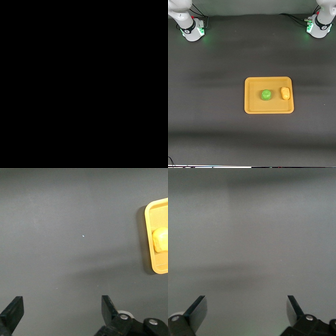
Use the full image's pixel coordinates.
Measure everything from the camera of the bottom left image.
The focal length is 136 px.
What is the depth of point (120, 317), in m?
0.107
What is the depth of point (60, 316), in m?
0.553
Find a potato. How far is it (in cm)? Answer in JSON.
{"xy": [163, 239], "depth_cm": 45.2}
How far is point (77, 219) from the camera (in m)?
0.486
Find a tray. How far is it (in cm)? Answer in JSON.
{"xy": [149, 206], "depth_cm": 45.3}
